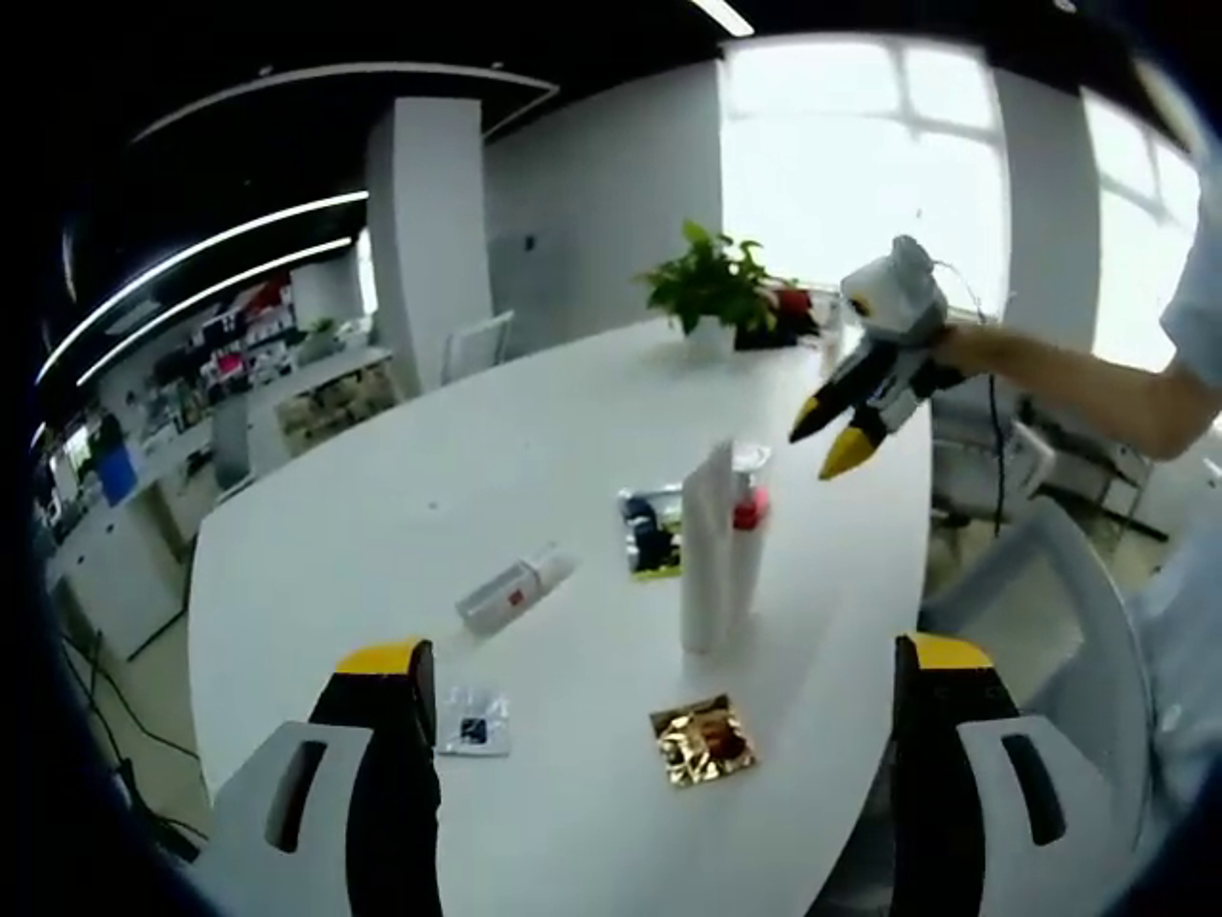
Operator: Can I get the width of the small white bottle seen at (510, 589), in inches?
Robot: About 1.7 inches
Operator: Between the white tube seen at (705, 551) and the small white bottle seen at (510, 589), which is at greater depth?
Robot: The small white bottle
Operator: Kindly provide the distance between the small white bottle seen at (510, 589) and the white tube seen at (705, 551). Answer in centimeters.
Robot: About 21.4 centimeters
